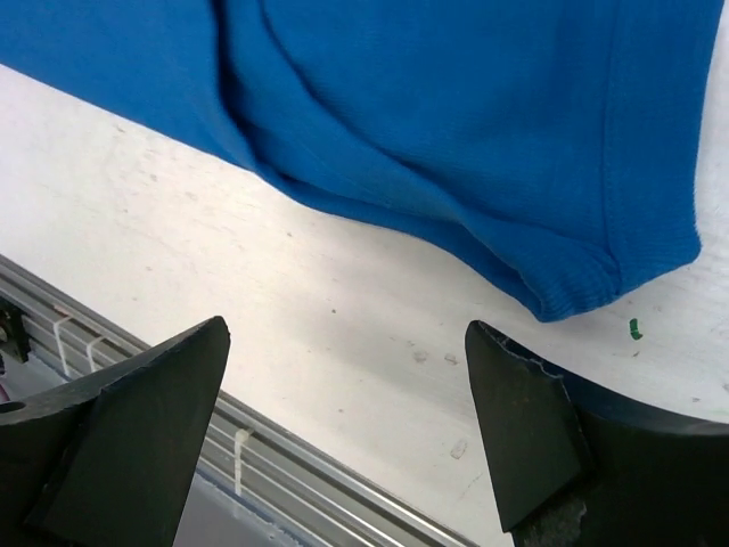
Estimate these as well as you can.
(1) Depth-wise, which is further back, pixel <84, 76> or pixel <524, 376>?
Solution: pixel <84, 76>
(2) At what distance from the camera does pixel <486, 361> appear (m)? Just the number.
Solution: 0.126
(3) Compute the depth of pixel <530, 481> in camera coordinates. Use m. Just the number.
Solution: 0.093
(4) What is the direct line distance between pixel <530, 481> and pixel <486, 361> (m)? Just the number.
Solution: 0.038
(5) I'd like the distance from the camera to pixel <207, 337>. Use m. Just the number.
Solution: 0.129
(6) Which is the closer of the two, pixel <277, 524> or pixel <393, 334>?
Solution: pixel <393, 334>
